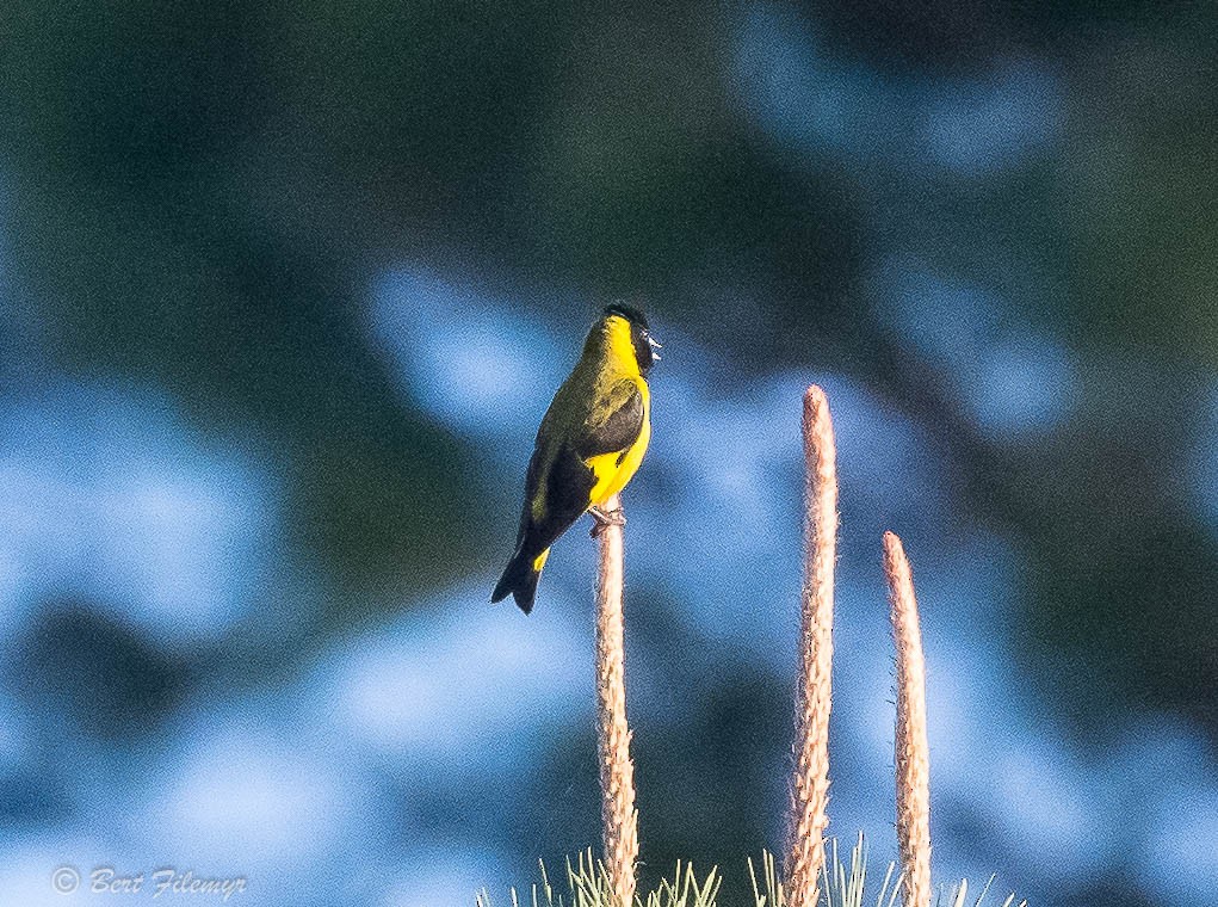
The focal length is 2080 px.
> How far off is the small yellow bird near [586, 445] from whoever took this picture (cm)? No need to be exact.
That's 69 centimeters.
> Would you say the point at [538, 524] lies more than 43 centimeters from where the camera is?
Yes
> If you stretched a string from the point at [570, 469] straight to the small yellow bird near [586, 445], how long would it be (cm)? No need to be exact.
Approximately 1 centimeter.
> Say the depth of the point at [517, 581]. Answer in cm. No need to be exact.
I'd estimate 65 centimeters.
